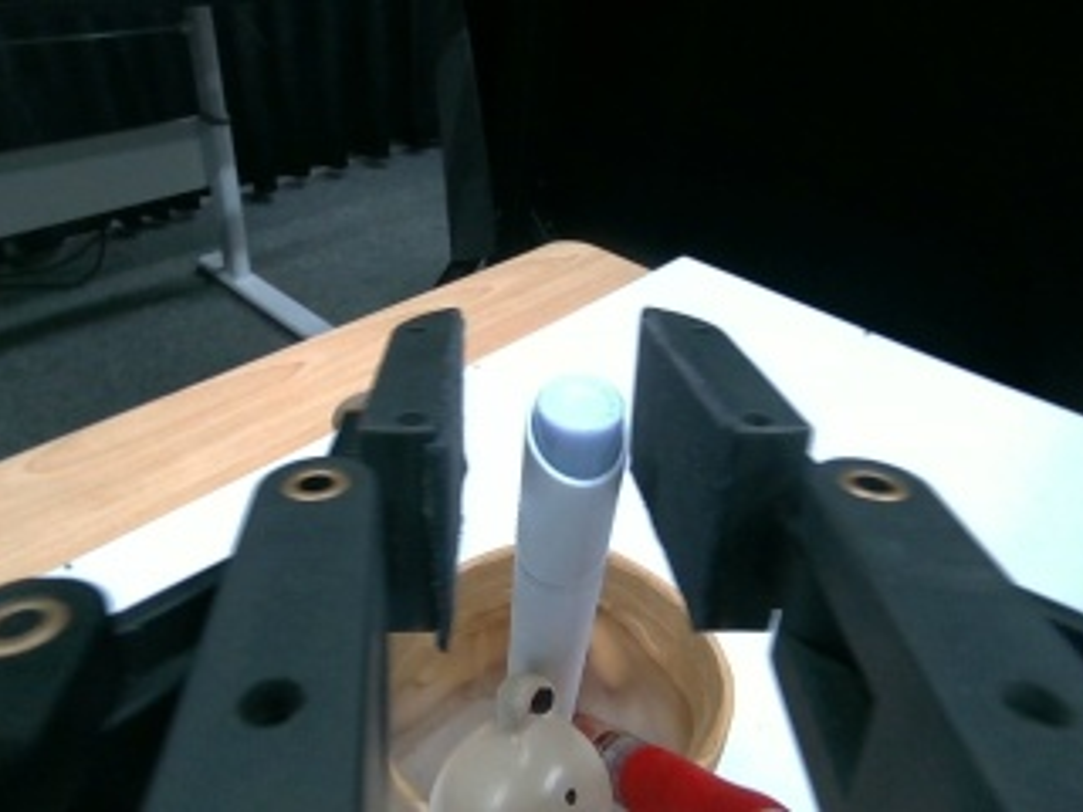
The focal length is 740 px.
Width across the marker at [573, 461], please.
11 mm

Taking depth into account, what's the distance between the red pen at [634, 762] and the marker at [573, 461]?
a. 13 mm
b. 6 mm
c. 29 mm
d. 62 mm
d

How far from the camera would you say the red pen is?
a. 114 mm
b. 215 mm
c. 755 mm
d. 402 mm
a

